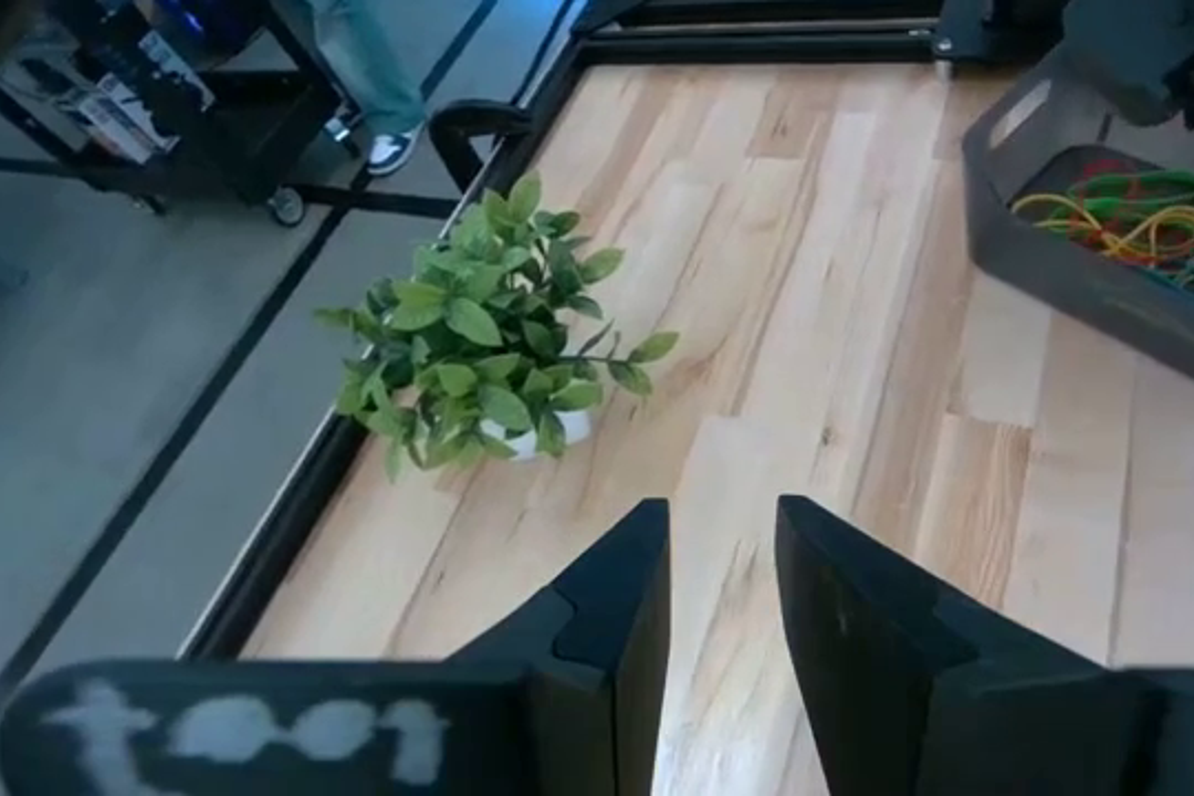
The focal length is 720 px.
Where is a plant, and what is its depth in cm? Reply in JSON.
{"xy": [465, 332], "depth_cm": 30.7}
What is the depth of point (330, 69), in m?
2.09
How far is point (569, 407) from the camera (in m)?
0.34
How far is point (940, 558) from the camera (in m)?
0.35
